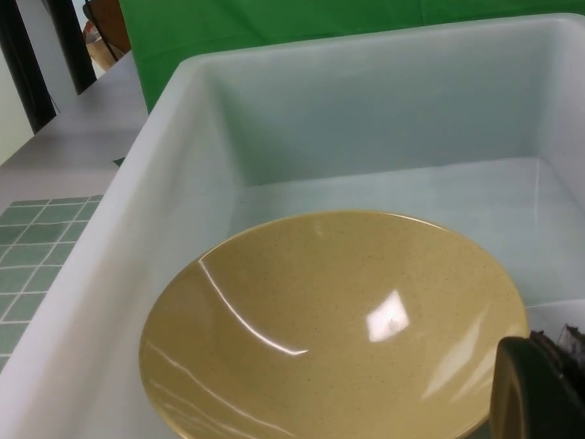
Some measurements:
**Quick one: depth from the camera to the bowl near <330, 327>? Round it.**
Roughly 41cm.

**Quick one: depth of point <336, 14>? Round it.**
Roughly 65cm.

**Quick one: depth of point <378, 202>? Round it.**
Roughly 61cm.

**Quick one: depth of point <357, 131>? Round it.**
Roughly 64cm.

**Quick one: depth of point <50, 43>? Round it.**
Roughly 114cm.

